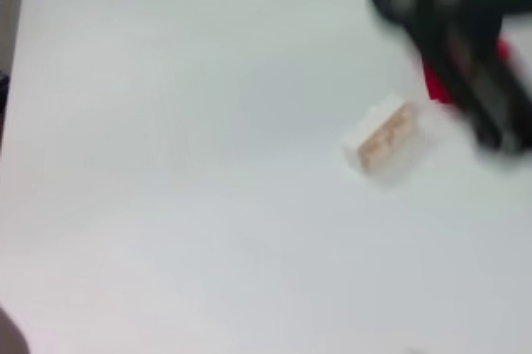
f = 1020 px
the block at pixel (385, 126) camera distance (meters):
0.40
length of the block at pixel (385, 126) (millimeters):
32
